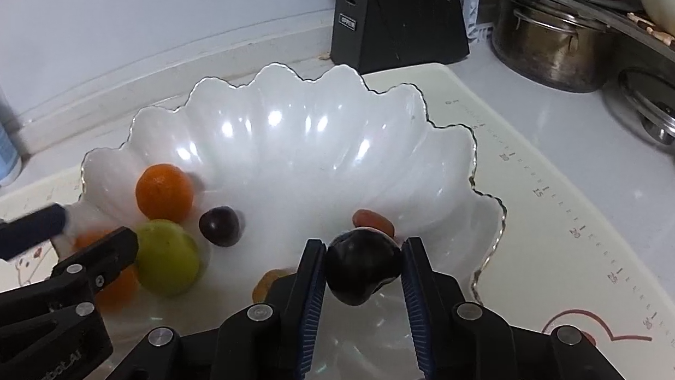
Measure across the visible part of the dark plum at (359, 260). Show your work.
True size ≈ 2.4 cm
Edges: (340, 235), (380, 289)
Apparent size = √((380 - 340)² + (289 - 235)²) = 67 px
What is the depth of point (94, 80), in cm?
34.0
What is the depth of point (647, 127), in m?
0.32
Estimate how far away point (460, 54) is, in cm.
42.9
